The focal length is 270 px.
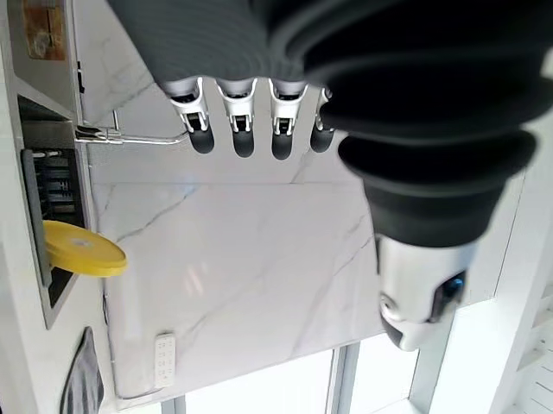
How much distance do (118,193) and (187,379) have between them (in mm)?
742

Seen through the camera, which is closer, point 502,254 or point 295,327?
point 295,327

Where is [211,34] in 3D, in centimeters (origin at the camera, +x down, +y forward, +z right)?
(-4.9, 7.1, -1.8)

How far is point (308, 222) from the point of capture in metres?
1.14

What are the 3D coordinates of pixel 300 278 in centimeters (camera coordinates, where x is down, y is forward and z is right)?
(24.7, 118.3, 7.9)

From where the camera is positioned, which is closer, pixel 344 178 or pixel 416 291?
pixel 416 291

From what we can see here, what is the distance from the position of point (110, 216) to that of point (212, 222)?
0.31m

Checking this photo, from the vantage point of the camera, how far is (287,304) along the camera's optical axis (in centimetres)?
118.5

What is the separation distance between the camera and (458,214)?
6.6 cm

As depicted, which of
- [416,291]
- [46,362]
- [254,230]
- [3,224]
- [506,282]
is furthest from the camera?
[506,282]

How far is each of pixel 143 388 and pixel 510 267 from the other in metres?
1.96

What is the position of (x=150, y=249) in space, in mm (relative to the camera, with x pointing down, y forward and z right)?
(91, 895, -434)

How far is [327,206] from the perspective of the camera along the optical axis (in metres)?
1.17

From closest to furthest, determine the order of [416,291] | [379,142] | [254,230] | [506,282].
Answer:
[379,142], [416,291], [254,230], [506,282]

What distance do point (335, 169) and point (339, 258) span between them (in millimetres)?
409

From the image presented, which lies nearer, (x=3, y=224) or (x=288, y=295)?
(x=3, y=224)

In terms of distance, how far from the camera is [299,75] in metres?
0.08

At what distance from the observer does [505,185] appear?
0.217 feet

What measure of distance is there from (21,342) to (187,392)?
0.89 metres

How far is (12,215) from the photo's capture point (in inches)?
12.48

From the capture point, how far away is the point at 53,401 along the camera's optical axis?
0.43 meters

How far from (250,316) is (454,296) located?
1091 millimetres

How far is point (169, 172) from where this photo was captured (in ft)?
2.87
